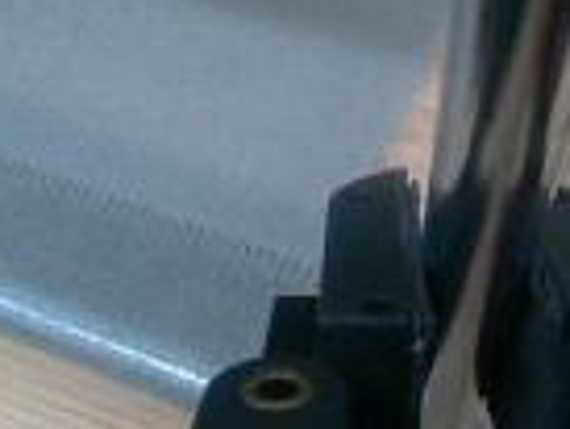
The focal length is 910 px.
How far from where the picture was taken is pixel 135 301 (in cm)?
15.1

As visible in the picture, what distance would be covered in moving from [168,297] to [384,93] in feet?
0.19

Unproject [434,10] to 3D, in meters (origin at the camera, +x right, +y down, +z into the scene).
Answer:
(0.031, -0.042, 0.185)

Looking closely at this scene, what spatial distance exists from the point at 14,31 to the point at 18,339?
6.9 centimetres

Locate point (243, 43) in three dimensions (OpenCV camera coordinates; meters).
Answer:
(-0.008, -0.034, 0.182)

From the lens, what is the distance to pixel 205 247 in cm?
15.6

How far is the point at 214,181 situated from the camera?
164mm

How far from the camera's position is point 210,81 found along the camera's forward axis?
0.18 meters

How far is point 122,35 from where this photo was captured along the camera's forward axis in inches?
7.31

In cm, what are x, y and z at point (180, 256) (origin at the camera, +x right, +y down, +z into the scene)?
(-1.7, 0.7, 15.6)

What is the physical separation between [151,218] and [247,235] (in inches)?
0.68

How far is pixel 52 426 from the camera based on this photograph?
0.468 ft

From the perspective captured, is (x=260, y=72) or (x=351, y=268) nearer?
(x=351, y=268)

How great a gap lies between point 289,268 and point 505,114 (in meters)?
0.09

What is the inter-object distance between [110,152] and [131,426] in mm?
53

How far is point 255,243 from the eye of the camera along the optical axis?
156mm

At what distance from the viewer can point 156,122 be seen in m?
0.17

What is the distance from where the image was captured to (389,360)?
0.08m
